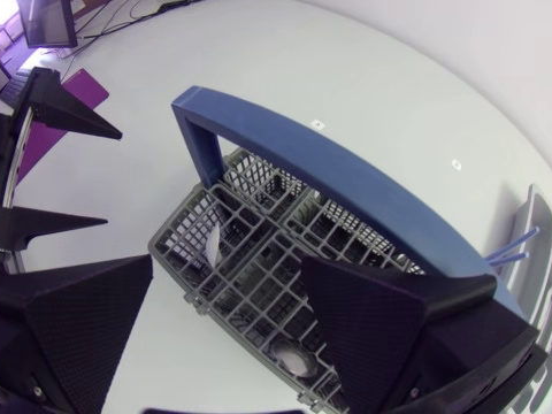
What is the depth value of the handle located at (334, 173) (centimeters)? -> 8.4cm.
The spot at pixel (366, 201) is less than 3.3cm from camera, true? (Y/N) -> N.
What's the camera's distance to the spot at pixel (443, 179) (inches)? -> 12.8in.
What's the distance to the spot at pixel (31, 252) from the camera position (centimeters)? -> 28.3cm.
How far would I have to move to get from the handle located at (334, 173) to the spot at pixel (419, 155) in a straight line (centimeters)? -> 32.9cm.
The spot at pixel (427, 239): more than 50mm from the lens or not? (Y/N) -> Y.
